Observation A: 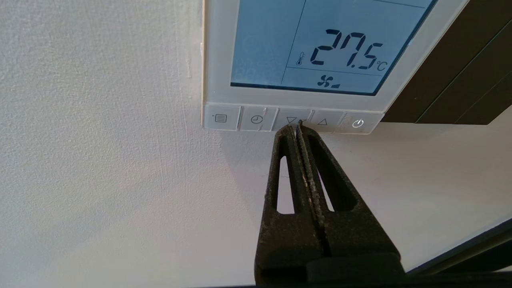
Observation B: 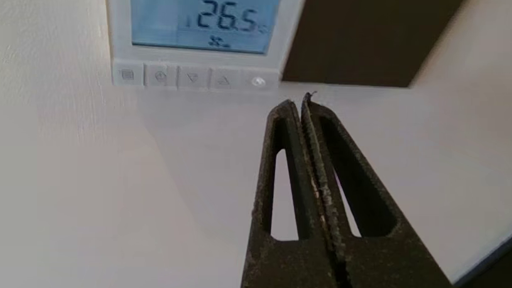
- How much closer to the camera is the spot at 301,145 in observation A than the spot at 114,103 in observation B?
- 4.5 inches
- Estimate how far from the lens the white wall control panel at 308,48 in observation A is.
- 3.5 inches
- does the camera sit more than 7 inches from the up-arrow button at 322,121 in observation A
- no
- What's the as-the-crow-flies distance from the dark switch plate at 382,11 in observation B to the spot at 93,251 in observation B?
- 10.3 inches
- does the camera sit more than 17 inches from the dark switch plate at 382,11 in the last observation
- no
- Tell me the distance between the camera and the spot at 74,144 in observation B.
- 9.2 inches
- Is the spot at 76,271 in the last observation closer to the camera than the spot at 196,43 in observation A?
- no
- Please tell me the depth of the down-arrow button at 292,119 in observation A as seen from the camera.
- 4.5 inches
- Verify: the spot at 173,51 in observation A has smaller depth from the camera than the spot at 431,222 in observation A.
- yes
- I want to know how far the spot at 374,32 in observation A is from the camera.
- 3.4 inches
